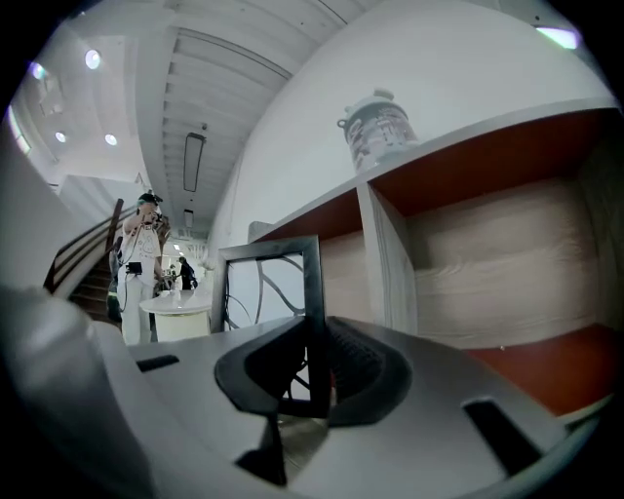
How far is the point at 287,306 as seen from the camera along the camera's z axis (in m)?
0.120

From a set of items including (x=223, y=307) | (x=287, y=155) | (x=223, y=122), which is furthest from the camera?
(x=223, y=122)

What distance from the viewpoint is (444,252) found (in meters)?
0.165

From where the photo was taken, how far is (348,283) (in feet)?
0.911

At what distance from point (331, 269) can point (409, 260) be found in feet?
0.555

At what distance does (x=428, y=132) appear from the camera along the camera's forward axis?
0.180m

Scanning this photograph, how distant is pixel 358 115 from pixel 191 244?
19.973ft

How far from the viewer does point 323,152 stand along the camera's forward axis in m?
0.383

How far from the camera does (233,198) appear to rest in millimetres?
1348

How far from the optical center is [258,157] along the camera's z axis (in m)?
0.887

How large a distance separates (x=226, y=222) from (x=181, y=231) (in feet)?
14.455

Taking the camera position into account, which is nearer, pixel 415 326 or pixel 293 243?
pixel 293 243

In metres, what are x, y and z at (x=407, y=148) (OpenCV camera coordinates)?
(0.097, -0.104, 0.124)

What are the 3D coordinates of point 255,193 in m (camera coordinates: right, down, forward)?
(-0.338, -0.304, 0.780)

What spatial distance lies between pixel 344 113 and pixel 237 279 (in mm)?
485

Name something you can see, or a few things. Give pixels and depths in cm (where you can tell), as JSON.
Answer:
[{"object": "shelf", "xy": [468, 264]}, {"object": "jar", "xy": [377, 128], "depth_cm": 13.7}]

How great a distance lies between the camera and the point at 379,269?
10.7 cm

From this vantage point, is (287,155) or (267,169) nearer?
(287,155)
